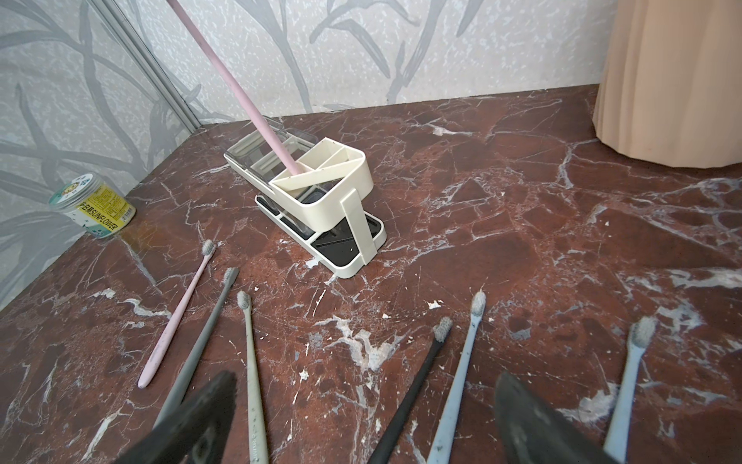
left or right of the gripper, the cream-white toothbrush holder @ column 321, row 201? left
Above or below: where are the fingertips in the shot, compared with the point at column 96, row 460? above
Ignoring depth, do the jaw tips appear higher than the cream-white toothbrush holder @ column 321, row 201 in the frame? no
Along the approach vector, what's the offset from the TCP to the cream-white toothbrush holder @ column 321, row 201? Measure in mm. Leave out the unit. 155
